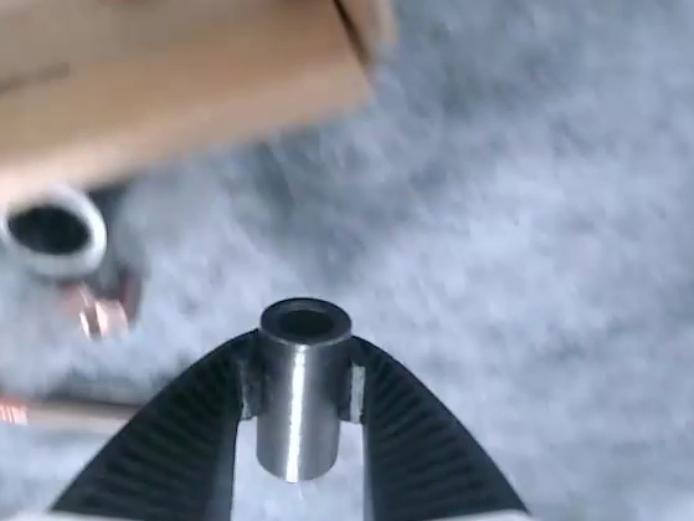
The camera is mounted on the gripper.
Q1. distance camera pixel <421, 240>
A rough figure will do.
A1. Roughly 14 centimetres.

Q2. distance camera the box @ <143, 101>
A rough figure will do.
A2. Roughly 8 centimetres.

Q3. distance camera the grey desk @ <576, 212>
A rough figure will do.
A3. Roughly 14 centimetres.

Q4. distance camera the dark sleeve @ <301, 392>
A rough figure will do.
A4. Roughly 11 centimetres.

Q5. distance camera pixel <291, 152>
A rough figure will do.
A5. Roughly 12 centimetres.

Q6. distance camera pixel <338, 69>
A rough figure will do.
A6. Roughly 8 centimetres.

